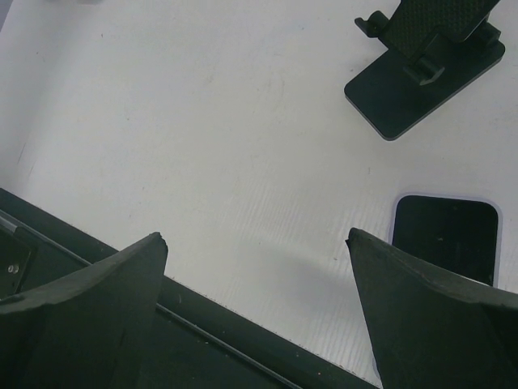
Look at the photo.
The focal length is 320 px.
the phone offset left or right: 14.6 cm right
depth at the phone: 23.8 cm
